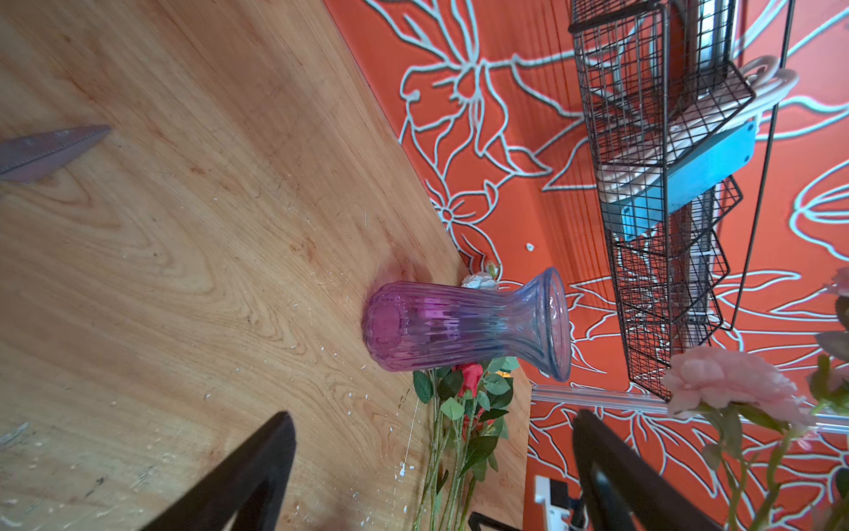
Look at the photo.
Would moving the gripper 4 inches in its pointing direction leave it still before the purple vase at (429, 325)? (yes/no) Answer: yes
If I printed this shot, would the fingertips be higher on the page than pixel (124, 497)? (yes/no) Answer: yes
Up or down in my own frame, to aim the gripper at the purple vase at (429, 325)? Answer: down
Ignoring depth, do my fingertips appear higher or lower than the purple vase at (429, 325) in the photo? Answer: lower
